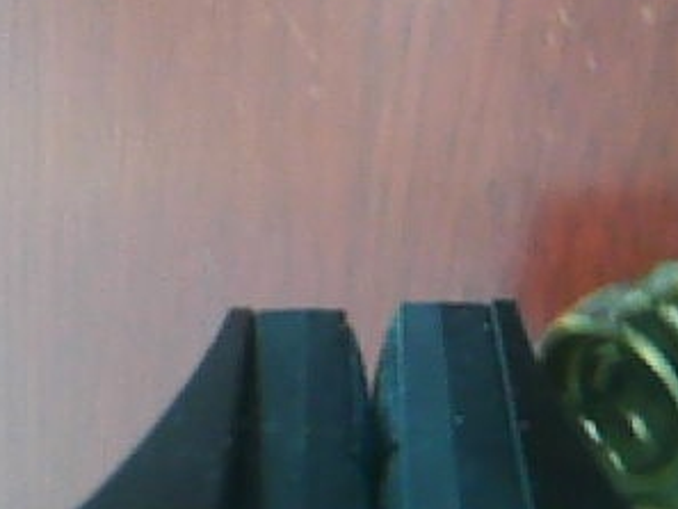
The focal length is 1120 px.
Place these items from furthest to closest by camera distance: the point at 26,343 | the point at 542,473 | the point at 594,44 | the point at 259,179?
1. the point at 26,343
2. the point at 259,179
3. the point at 594,44
4. the point at 542,473

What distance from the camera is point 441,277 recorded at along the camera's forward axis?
0.494 feet

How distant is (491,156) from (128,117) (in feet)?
0.249

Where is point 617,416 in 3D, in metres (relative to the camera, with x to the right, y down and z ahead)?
(0.030, 0.017, 0.123)

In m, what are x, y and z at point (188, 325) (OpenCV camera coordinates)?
(-0.025, 0.012, 0.193)

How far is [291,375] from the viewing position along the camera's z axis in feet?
0.333

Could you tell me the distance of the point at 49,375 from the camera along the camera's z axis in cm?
23.1

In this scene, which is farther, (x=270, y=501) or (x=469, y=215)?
(x=469, y=215)

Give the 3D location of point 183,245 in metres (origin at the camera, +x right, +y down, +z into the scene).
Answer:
(-0.026, -0.002, 0.189)

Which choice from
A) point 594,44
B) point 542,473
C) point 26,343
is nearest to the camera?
point 542,473

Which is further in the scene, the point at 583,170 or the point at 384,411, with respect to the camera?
the point at 583,170

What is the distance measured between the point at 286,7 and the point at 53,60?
0.062 metres

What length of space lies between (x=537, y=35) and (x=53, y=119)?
0.109m

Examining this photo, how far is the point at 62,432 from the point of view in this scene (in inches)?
9.20

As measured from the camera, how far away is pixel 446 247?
149mm

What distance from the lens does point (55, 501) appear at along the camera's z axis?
0.243 metres

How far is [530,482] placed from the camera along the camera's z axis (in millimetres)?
86

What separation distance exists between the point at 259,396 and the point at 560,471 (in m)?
0.027

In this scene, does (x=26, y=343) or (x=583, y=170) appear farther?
(x=26, y=343)

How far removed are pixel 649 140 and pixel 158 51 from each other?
0.089 meters

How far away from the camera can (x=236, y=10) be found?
168 mm

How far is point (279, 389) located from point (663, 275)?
0.045 metres

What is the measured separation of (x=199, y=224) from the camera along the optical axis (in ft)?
0.607
